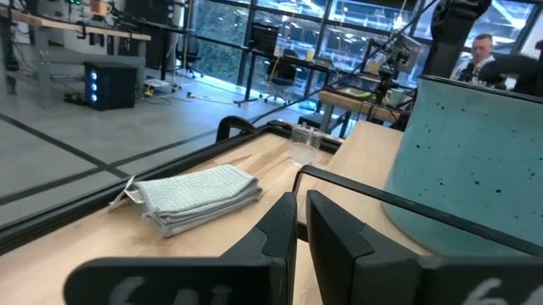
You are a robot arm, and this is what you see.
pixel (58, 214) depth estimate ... 31.5 centimetres
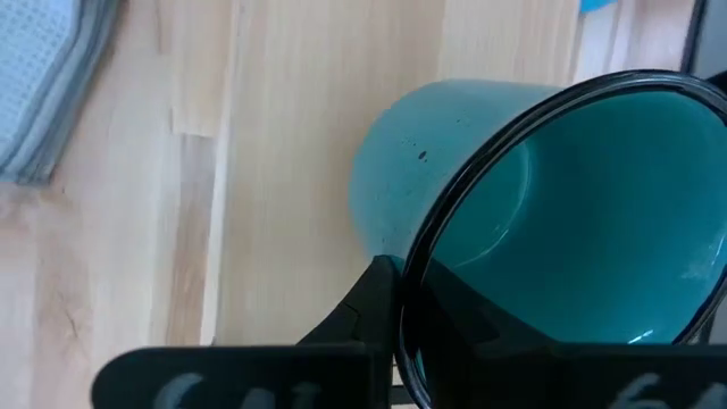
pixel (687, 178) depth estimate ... 12.1 centimetres
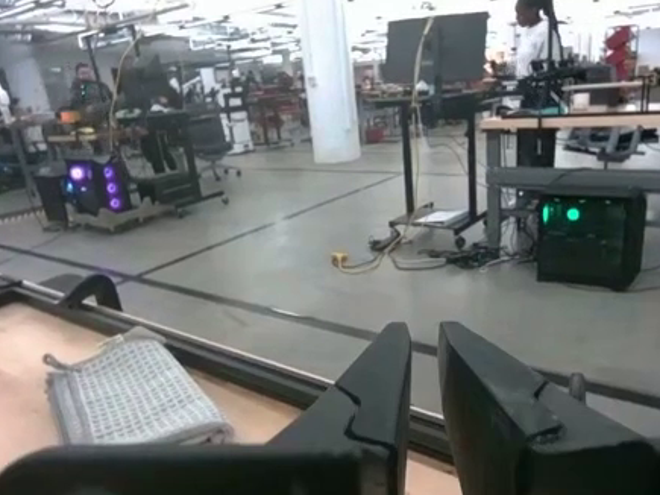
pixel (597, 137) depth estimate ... 277.0 centimetres
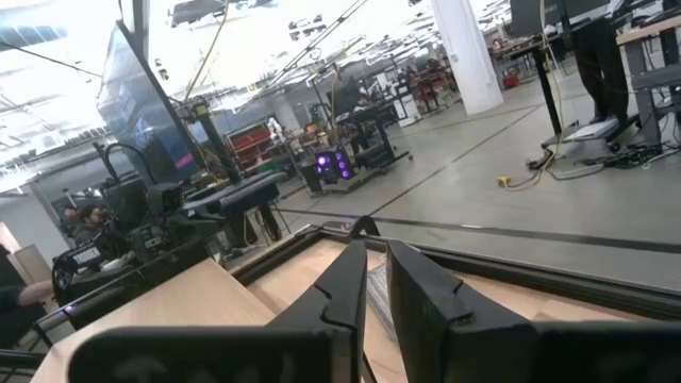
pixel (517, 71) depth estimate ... 549.8 centimetres
